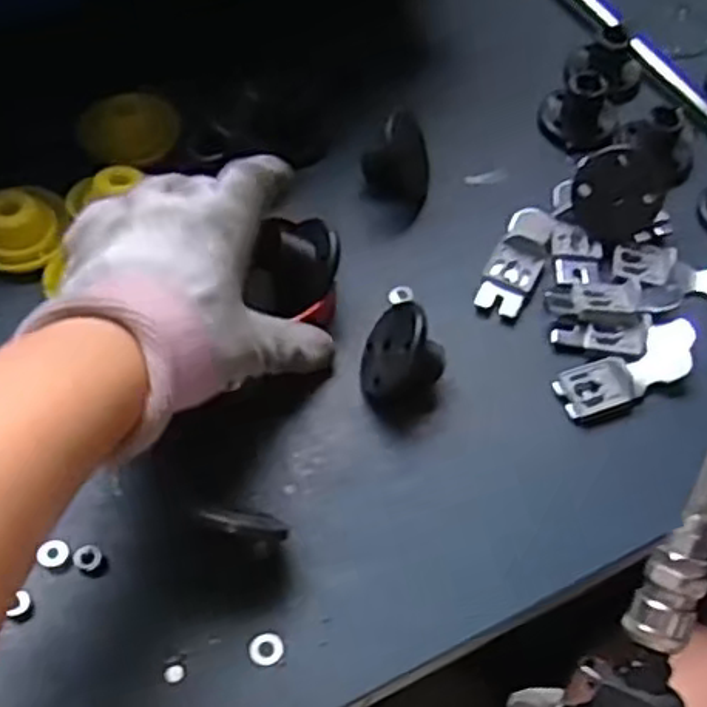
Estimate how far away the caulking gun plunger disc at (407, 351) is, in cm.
37.7
